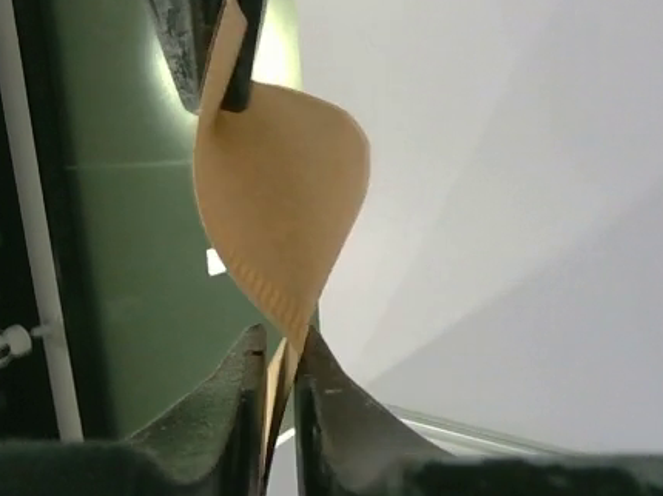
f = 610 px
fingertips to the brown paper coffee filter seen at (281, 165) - 42 mm.
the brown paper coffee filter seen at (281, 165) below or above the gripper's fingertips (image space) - Above.
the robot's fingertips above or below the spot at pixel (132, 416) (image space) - Above.
